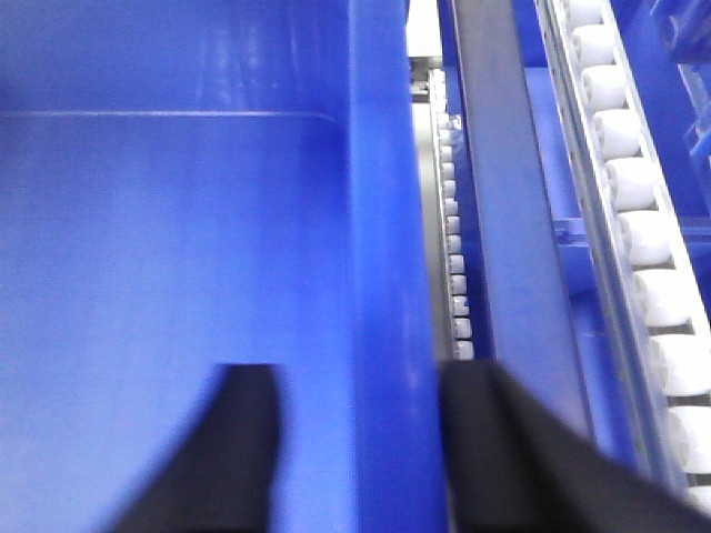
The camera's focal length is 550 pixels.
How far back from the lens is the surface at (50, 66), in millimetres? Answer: Estimated at 306 mm.
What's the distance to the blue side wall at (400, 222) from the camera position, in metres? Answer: Its depth is about 0.160 m.
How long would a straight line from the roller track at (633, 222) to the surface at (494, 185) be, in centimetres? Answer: I'd say 9.2 cm.
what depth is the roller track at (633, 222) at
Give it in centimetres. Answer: The depth is 31.7 cm.
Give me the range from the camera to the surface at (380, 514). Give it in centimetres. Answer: Its depth is about 11.7 cm.
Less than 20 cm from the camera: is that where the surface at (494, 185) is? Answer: no
